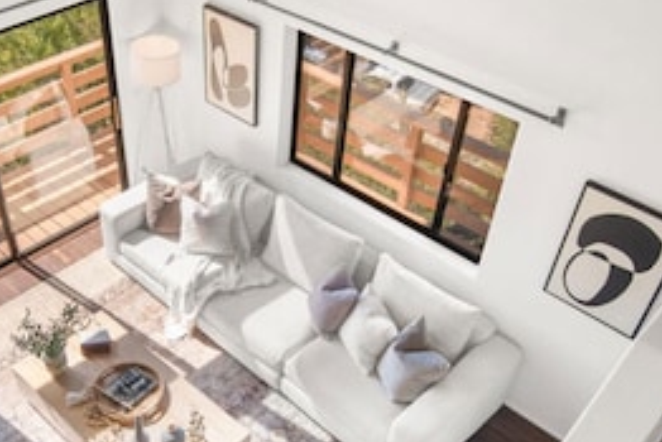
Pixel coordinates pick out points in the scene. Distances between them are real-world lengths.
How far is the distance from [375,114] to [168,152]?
1826mm

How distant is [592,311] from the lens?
428 cm

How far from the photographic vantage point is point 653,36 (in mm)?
3611

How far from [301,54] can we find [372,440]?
2.58 m

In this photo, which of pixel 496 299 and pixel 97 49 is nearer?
pixel 496 299

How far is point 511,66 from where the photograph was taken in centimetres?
410

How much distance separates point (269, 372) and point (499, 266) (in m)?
1.56

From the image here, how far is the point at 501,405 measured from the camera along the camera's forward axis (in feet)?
16.4

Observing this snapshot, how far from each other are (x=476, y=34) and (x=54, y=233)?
3.62m

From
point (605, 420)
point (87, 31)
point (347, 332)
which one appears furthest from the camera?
point (87, 31)

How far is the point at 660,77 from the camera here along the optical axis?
366 centimetres

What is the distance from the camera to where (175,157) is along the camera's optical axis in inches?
253

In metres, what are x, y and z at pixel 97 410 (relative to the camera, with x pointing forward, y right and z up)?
(4.28, -1.38, -1.12)

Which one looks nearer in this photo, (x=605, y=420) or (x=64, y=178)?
(x=605, y=420)

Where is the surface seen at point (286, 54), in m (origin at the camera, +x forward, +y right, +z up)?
(5.17, -0.32, 1.10)

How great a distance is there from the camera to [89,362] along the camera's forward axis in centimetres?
456

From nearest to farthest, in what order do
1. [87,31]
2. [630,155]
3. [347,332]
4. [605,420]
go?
[605,420], [630,155], [347,332], [87,31]

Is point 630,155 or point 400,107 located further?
point 400,107

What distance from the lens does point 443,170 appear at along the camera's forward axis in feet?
16.0

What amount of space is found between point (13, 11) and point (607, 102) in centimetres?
355

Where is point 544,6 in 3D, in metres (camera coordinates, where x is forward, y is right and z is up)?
(3.87, 0.99, 1.01)

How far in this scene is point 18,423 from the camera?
4522 millimetres

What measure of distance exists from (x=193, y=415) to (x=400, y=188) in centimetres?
214
